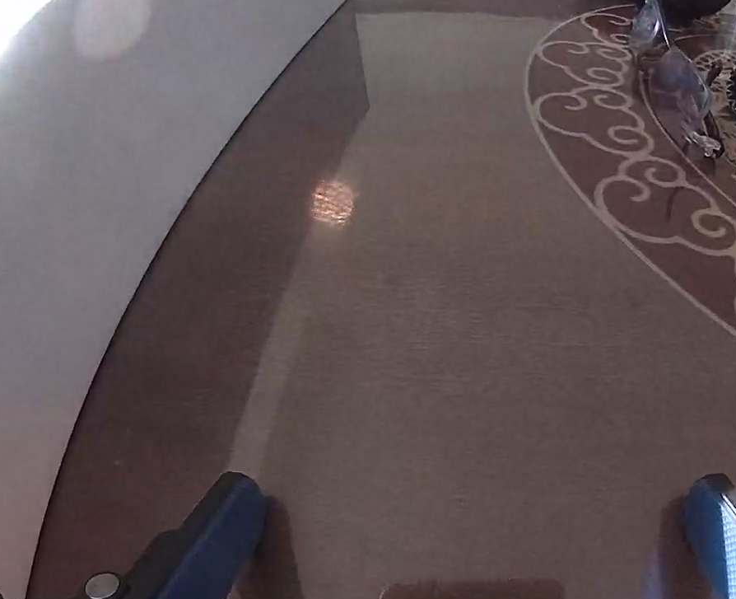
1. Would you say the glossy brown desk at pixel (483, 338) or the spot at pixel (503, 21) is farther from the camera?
the spot at pixel (503, 21)
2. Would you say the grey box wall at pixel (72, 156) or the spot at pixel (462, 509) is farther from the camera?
the grey box wall at pixel (72, 156)
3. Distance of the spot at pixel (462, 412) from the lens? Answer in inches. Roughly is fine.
5 inches
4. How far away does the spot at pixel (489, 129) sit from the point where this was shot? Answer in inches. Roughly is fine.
7 inches
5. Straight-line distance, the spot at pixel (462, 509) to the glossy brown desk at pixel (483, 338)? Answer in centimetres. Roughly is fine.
5 centimetres
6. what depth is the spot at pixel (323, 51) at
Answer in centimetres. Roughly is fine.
26 centimetres
